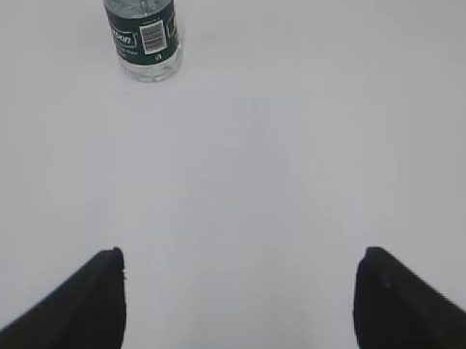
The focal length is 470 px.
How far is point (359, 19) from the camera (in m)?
0.508
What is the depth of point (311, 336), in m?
0.321
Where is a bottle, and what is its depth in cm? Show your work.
Position in the image: (141, 23)
Edge pixels: (107, 19), (174, 7)
Size in the image = √((174 − 107)² + (19 − 7)²) = 68 px
Actual size ≈ 5.7 cm
Depth = focal length × actual size / size in the image = 470 × 5.7 / 68 = 39.4 cm
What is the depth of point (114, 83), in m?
0.456
